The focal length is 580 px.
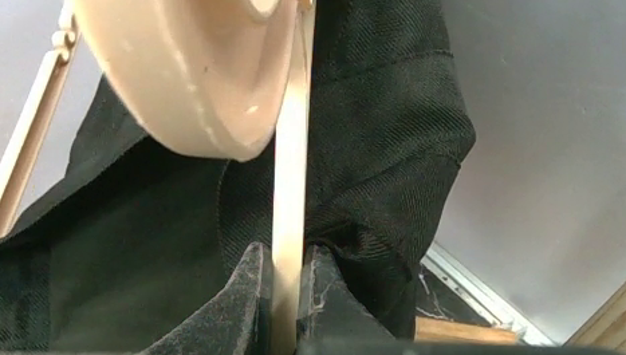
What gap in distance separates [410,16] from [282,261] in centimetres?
9.7

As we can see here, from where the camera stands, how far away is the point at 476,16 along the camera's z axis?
0.366 meters

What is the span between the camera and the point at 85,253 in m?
0.194

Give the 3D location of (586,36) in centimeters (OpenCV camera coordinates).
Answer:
(14.7, -7.6, 31.1)

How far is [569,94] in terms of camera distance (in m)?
0.347

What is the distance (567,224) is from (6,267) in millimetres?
380

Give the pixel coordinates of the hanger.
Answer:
[288, 131]

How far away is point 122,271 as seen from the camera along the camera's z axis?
0.628 ft

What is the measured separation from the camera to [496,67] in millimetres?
383

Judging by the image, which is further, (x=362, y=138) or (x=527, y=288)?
(x=527, y=288)

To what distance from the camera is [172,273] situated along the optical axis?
0.190 meters

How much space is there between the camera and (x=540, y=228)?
464 mm

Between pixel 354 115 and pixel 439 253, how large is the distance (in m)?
0.480

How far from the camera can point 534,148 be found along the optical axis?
1.333 feet

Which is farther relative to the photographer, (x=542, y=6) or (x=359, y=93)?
(x=542, y=6)

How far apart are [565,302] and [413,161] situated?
0.399 m

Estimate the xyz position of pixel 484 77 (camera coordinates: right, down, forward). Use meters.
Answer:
(0.118, -0.069, 0.400)

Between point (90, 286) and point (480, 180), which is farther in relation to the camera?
point (480, 180)
